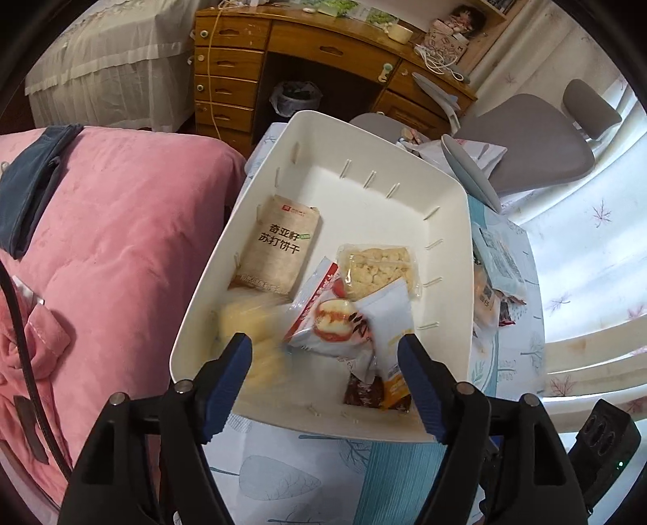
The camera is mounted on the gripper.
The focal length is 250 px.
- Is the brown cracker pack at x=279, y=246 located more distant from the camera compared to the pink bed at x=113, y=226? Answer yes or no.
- no
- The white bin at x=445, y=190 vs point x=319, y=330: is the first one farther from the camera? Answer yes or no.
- yes
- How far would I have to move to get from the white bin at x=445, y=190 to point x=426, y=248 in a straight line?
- roughly 8.9 centimeters
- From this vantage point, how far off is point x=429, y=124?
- roughly 84.9 centimeters
